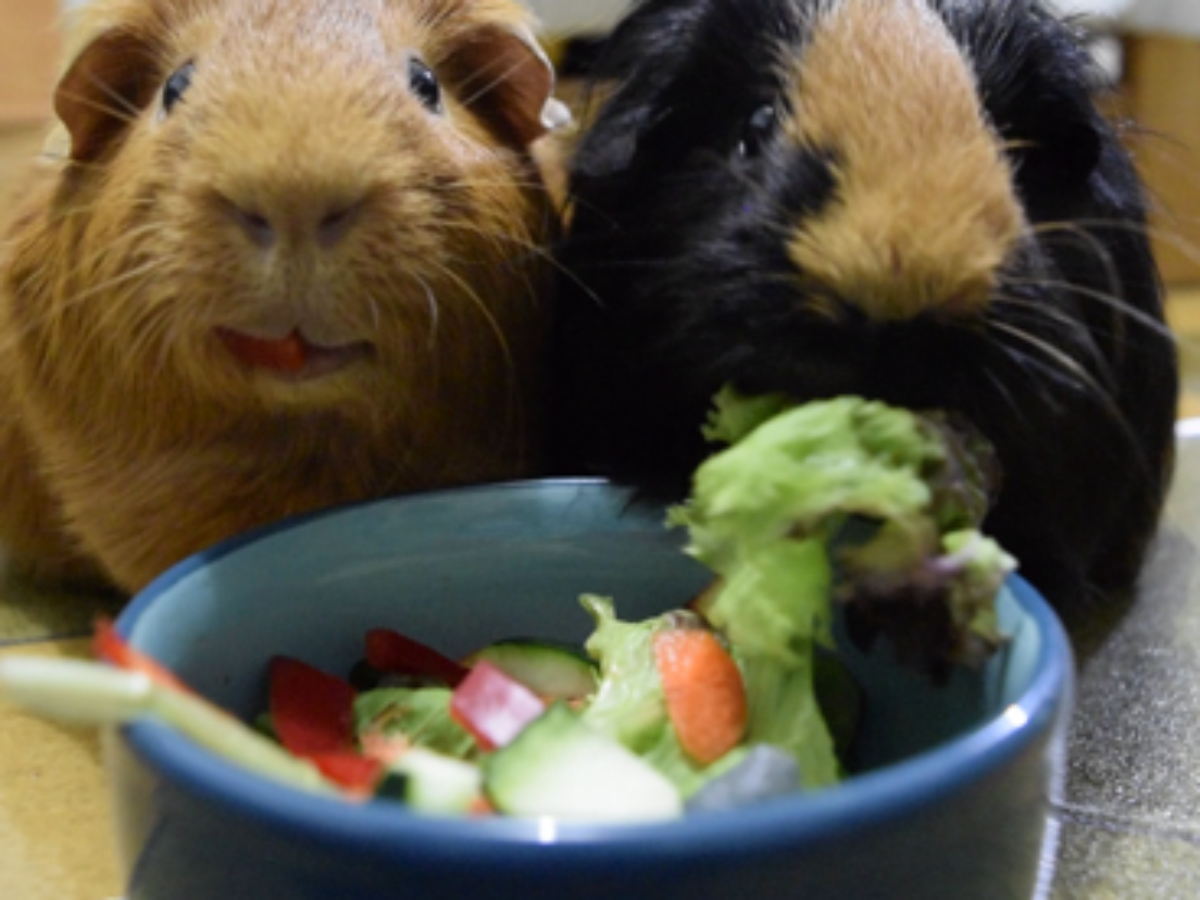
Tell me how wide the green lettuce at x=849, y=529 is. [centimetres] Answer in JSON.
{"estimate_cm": 5.2}
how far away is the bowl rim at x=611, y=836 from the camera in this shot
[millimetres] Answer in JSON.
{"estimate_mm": 282}
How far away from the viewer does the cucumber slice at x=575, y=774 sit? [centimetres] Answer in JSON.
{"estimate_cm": 32.1}
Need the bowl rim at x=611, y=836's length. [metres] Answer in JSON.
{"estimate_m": 0.120}
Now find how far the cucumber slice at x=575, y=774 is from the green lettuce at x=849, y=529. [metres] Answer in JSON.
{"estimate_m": 0.071}
